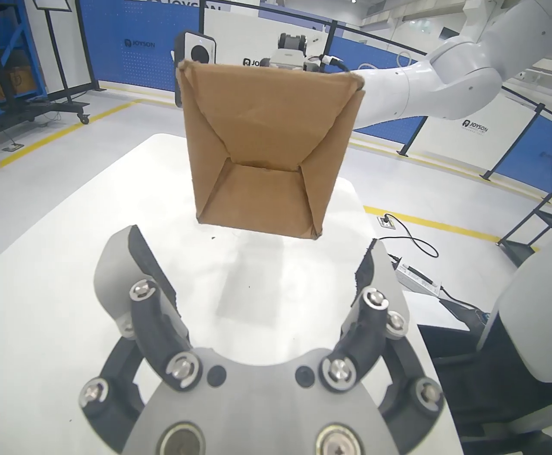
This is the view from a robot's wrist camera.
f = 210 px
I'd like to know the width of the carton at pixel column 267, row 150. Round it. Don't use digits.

eight centimetres

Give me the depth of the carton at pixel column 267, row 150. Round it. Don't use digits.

ten centimetres

